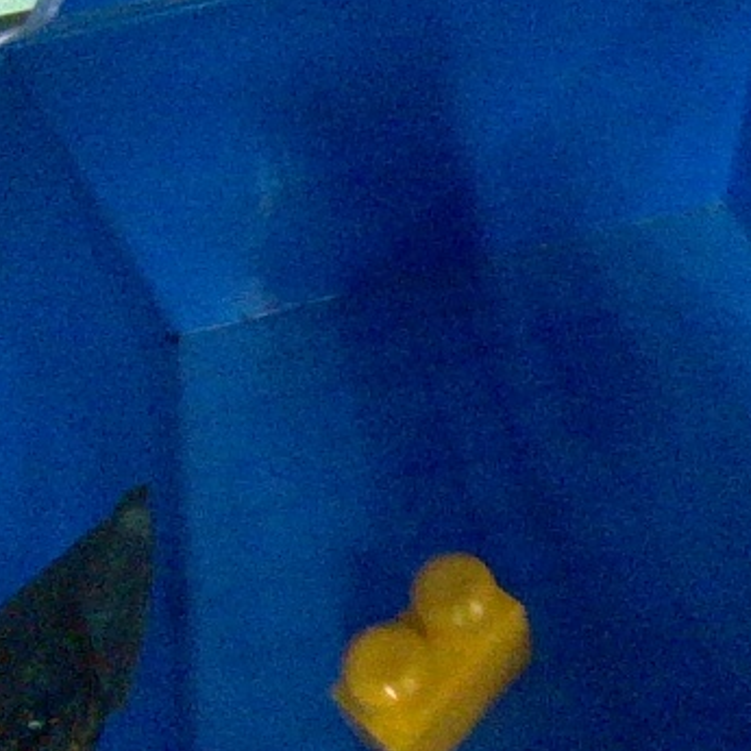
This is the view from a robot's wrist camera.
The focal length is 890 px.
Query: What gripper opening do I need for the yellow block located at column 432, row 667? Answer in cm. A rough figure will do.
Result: 6 cm.
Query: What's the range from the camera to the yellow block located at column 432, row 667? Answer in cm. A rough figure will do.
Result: 27 cm.
